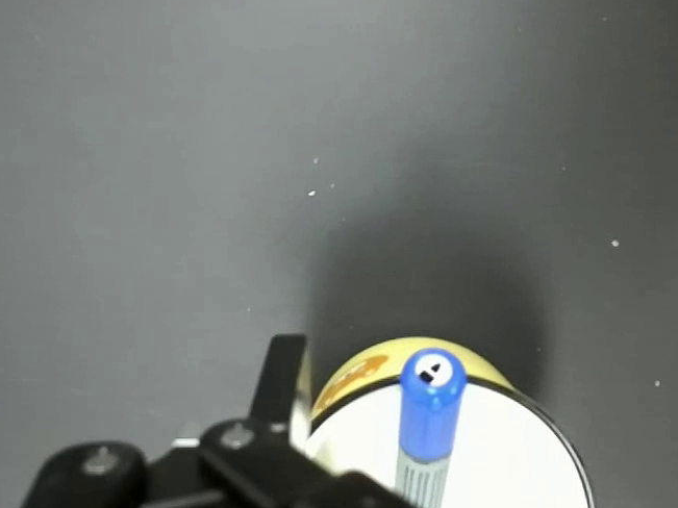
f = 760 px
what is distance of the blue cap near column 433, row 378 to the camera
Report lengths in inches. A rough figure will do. 8 in.
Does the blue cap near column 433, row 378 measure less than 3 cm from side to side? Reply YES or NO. YES.
